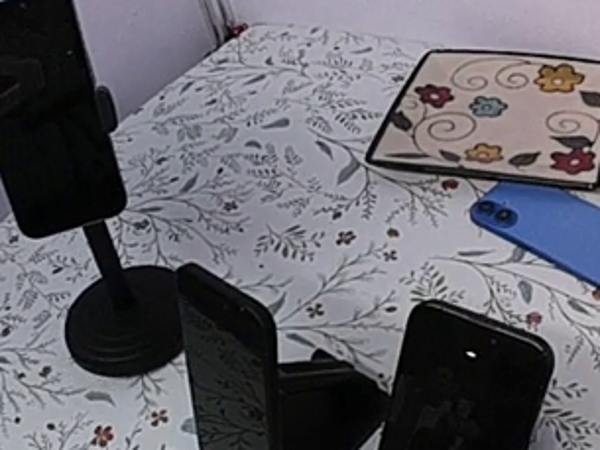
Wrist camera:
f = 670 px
<question>Report the depth value at the point at (252,136).
A: 70.9 cm
B: 121.2 cm</question>
<answer>A</answer>
<question>Report the depth value at the point at (280,281).
A: 29.0 cm
B: 97.9 cm
C: 15.8 cm
D: 53.3 cm</question>
<answer>D</answer>
<question>Report the depth value at the point at (136,122).
A: 80.2 cm
B: 37.4 cm</question>
<answer>A</answer>
<question>Report the depth value at the point at (543,281).
A: 32.9 cm
B: 46.6 cm</question>
<answer>B</answer>
<question>Report the depth value at the point at (58,276).
A: 61.3 cm
B: 31.0 cm</question>
<answer>A</answer>
<question>Report the depth value at the point at (368,69).
A: 76.1 cm
B: 152.0 cm</question>
<answer>A</answer>
<question>How far off is the point at (105,63) from whoever took this picture?
A: 86.3 cm
B: 44.9 cm</question>
<answer>A</answer>
